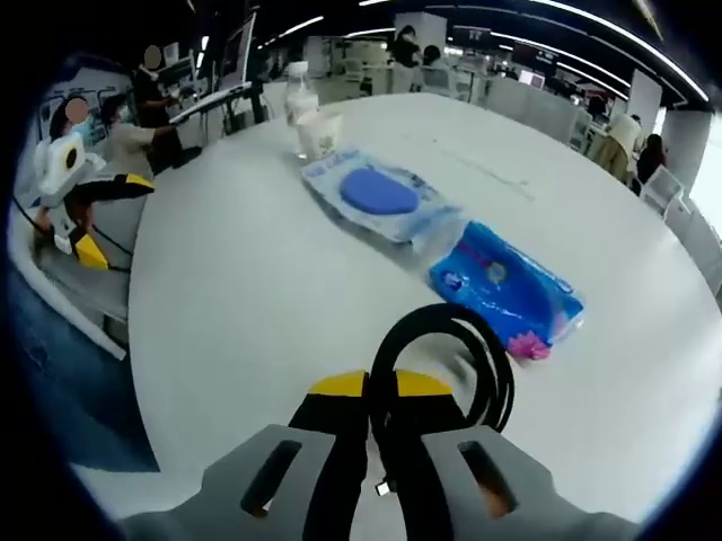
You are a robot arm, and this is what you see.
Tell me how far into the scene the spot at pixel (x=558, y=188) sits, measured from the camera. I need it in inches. About 13.4 inches from the camera.
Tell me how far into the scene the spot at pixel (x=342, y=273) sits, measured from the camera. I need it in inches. About 8.5 inches from the camera.
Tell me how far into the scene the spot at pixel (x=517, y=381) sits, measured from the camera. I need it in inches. About 5.6 inches from the camera.
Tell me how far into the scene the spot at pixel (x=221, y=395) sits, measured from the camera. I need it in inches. About 5.4 inches from the camera.
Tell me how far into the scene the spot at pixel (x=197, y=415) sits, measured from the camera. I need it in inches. About 4.7 inches from the camera.
